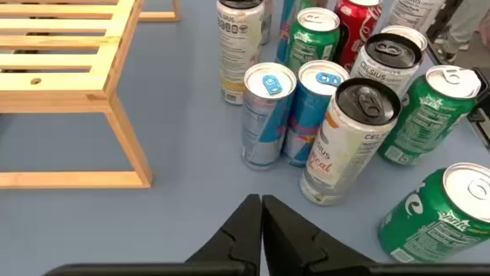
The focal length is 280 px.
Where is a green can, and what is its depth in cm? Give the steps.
Pixel: (450, 215)
Opposite edges: (427, 176), (460, 250)
Size in pixels = sqrt((460 - 427)**2 + (250 - 176)**2) = 81 px
True size ~ 6.9 cm
Distance from the camera = focal length * true size / size in pixels = 280 * 6.9 / 81 = 23.9 cm
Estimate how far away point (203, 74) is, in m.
0.470
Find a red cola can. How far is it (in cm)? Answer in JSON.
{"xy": [357, 11], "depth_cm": 38.5}
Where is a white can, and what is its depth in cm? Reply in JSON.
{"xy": [240, 13], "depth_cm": 31.1}
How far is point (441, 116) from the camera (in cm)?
29.8
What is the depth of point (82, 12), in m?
0.270
